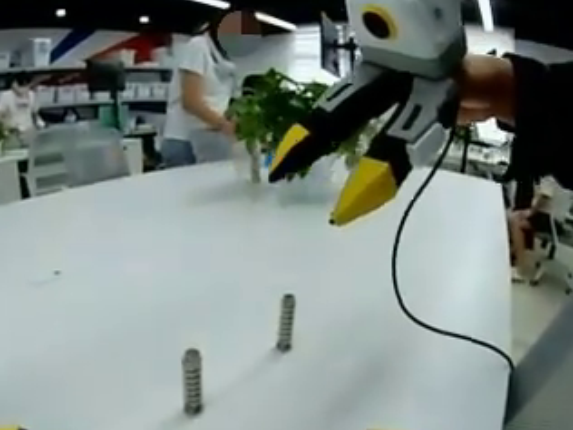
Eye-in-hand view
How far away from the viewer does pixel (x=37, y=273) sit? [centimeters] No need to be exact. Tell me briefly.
The distance between the lens and pixel (x=37, y=273) is 48 cm.
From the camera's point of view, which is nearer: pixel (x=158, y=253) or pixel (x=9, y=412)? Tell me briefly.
Measured from the camera, the closer of pixel (x=158, y=253) and pixel (x=9, y=412) is pixel (x=9, y=412).
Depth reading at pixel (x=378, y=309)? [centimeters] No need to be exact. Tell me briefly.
The estimated depth of pixel (x=378, y=309) from the camera is 46 cm.
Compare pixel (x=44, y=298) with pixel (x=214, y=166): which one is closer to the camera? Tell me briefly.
The nearer to the camera, of pixel (x=44, y=298) and pixel (x=214, y=166), is pixel (x=44, y=298).
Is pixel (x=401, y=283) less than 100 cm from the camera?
yes
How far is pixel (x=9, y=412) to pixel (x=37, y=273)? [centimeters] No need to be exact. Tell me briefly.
The vector from pixel (x=9, y=412) to pixel (x=37, y=273) has a length of 31 cm.
